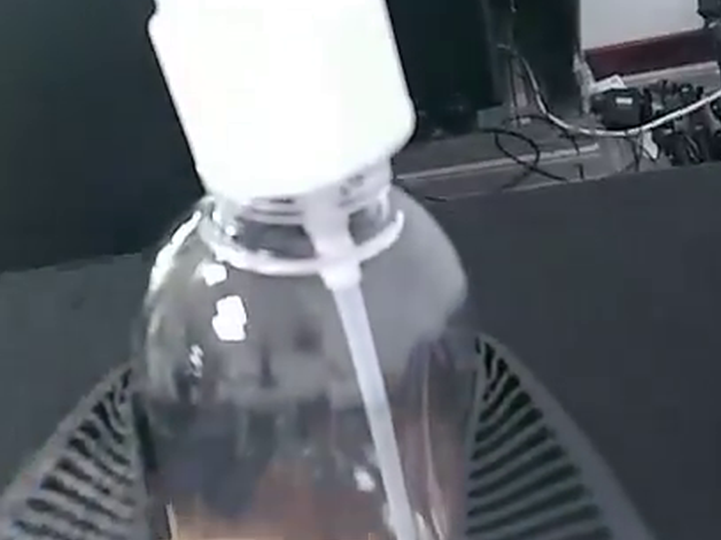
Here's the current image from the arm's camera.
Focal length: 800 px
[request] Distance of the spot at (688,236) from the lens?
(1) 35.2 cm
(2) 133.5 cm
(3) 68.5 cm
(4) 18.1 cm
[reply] 1
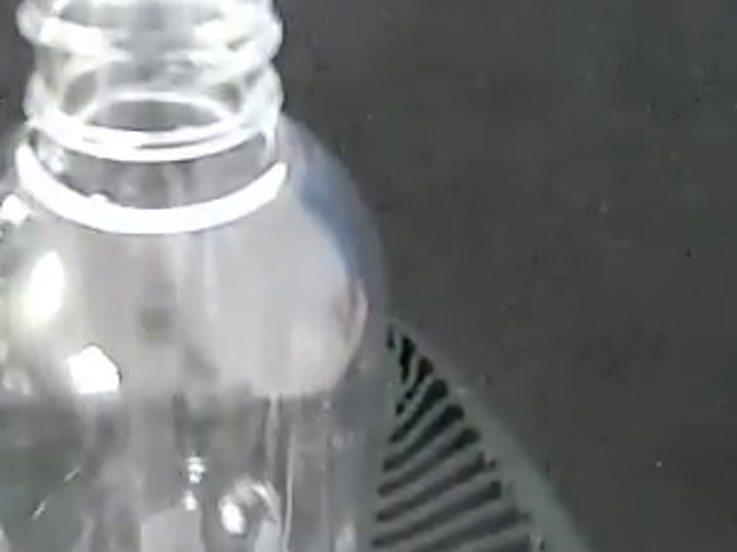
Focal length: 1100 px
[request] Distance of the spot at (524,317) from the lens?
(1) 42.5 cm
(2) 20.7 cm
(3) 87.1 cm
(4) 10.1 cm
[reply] 2
